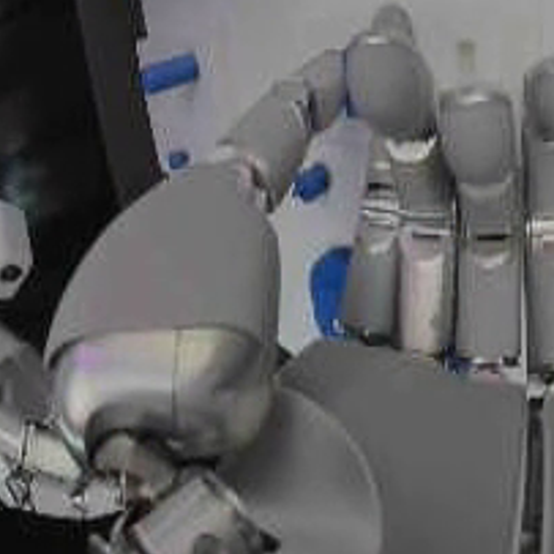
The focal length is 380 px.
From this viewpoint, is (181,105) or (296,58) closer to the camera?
(296,58)

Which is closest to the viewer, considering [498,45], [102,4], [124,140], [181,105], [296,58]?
[498,45]

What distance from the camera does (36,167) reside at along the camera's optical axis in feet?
1.992

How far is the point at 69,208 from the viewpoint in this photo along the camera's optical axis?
2.228ft

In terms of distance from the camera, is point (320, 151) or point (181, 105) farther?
point (181, 105)

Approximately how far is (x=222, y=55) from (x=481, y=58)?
16.2 cm

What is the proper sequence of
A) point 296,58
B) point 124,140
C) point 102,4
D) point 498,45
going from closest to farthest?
point 498,45 < point 296,58 < point 102,4 < point 124,140

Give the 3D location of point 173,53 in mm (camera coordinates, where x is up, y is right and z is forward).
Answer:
(132, -84, 260)

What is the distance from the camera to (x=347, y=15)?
13.4cm

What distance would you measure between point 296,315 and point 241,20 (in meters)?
0.166

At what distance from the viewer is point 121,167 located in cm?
53.6

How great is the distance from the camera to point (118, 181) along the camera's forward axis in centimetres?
58.3

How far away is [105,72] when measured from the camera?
1.527 ft

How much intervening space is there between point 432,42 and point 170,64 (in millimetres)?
170

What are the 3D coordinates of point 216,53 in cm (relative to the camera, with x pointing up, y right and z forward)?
(11.0, -4.0, 21.4)

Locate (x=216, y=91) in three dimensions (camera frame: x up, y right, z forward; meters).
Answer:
(0.094, -0.041, 0.228)

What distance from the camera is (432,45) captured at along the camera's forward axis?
0.360ft

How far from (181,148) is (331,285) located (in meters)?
0.166

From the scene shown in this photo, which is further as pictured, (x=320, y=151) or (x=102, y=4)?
(x=102, y=4)

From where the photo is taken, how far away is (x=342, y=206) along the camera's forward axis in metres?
0.194

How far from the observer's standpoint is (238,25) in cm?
19.5

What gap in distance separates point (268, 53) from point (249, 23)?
2.1 cm

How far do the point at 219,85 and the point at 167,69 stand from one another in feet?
0.115
